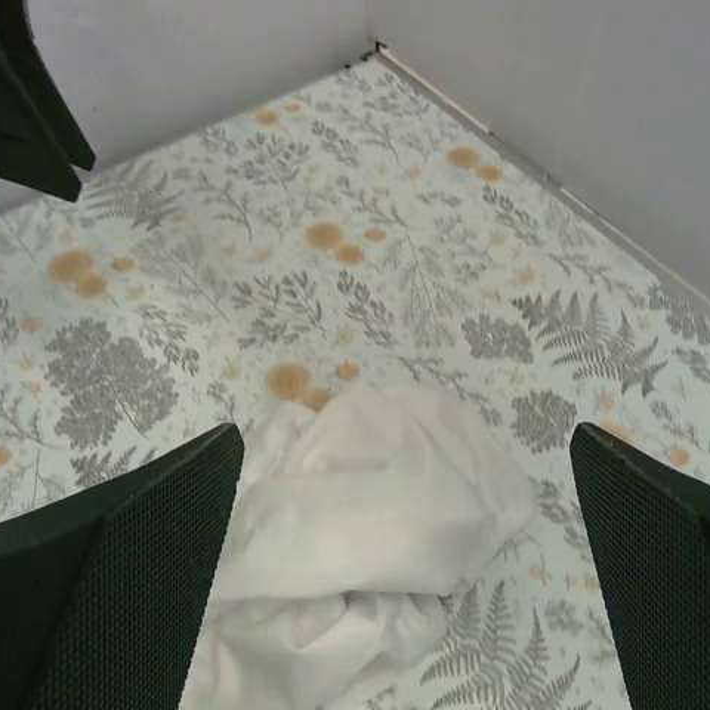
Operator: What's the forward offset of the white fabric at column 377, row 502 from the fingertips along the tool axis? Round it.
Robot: 4 in
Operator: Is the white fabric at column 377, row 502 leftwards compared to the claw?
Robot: Yes
